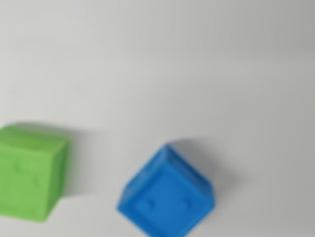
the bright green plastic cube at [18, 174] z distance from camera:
37.0 cm
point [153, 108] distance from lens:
40.9 cm
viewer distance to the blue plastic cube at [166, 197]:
36.9 cm
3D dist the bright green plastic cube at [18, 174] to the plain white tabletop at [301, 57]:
23.3 cm
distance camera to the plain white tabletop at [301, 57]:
39.6 cm
